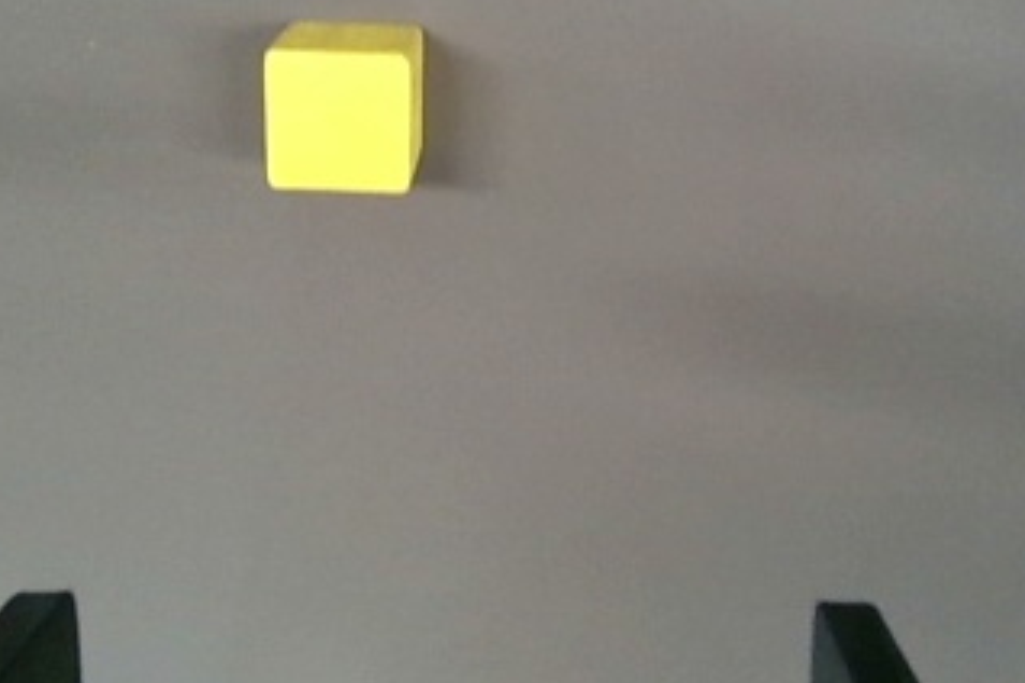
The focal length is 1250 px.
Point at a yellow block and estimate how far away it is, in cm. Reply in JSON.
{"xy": [343, 78], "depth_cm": 42.1}
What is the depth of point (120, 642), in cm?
56.1
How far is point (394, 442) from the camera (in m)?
0.524
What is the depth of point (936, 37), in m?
0.462
